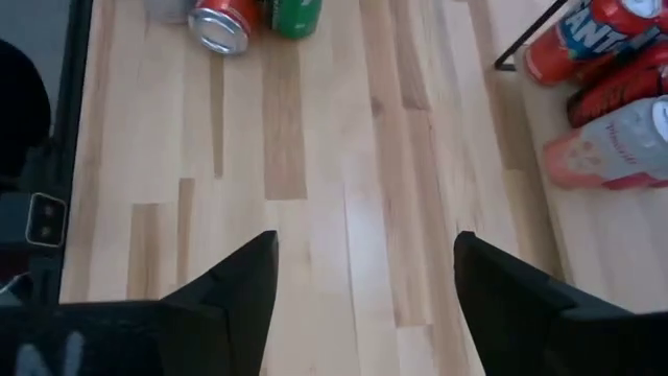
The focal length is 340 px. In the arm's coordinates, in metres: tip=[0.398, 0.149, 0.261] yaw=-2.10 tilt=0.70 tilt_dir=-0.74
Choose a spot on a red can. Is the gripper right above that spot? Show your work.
Red can: at (639, 81)
Where the gripper would land: (303, 286)
Offset right in the image ≈ 0.331 m
Offset up in the image ≈ 0.201 m
Image right, in the arm's axes = (cos(yaw), sin(yaw)) = (cos(-2.10), sin(-2.10)) = (-0.505, -0.863)
Image up, in the arm's axes = (-sin(yaw), cos(yaw)) = (0.863, -0.505)
Move = offset right × image right + offset up × image up = 0.331 × (-0.505, -0.863) + 0.201 × (0.863, -0.505) = (0.006, -0.387) m
Target = tip + move = (0.398, 0.149) + (0.006, -0.387) = (0.404, -0.238) m
Distance to move = √(0.006² + (-0.387)²) = 0.387 m
Lined up (within 0.02 m)? 0.387 ≥ 0.02, so no
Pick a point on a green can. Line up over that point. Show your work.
Green can: at (293, 15)
Where the gripper would land: (303, 286)
Offset right in the image ≈ -0.026 m
Offset up in the image ≈ 0.294 m
Image right, in the arm's axes = (cos(yaw), sin(yaw)) = (cos(-2.10), sin(-2.10)) = (-0.505, -0.863)
Image up, in the arm's axes = (-sin(yaw), cos(yaw)) = (0.863, -0.505)
Move = offset right × image right + offset up × image up = -0.026 × (-0.505, -0.863) + 0.294 × (0.863, -0.505) = (0.267, -0.126) m
Target = tip + move = (0.398, 0.149) + (0.267, -0.126) = (0.665, 0.023) m
Distance to move = √(0.267² + (-0.126)²) = 0.295 m
Already lined up (within 0.02 m)? 0.295 ≥ 0.02, so no
